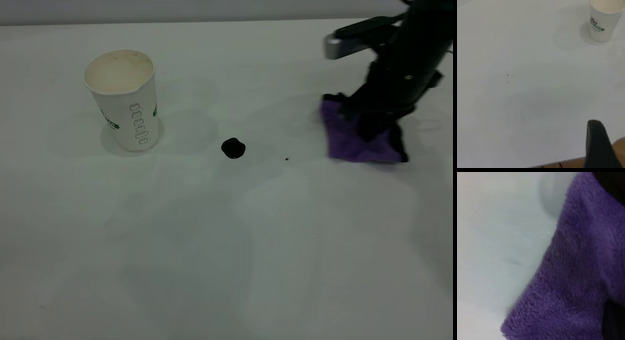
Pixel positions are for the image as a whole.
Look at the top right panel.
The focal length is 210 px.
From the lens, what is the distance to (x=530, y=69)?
0.562m

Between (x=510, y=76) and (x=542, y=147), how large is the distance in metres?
0.201

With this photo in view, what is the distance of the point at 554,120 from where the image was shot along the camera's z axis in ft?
1.618

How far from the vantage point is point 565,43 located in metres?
0.588

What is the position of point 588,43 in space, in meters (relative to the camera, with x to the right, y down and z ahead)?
(0.129, -0.110, 0.581)

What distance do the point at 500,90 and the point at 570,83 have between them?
0.174 m

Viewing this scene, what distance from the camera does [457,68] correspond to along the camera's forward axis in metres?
0.584

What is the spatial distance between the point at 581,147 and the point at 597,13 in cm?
30.0

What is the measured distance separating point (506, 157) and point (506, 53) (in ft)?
0.898

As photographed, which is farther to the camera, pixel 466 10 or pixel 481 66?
pixel 466 10

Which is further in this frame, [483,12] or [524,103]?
[483,12]

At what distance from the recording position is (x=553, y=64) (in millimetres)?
562

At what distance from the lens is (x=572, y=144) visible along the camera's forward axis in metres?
0.464

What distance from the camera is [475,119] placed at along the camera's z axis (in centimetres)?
51.3

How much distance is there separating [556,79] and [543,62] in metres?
0.063

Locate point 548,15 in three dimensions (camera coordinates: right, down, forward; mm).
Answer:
(23, -202, 640)

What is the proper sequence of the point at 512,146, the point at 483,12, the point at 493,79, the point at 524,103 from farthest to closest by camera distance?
1. the point at 483,12
2. the point at 493,79
3. the point at 524,103
4. the point at 512,146

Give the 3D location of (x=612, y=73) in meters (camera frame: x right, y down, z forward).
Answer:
(0.180, -0.025, 0.532)

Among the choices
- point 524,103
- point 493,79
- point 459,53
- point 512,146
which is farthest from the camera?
point 459,53

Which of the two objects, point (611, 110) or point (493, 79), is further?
point (493, 79)

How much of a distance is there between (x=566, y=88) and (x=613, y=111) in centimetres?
12.3

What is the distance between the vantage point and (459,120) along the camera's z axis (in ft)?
1.693

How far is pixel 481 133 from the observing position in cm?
49.7
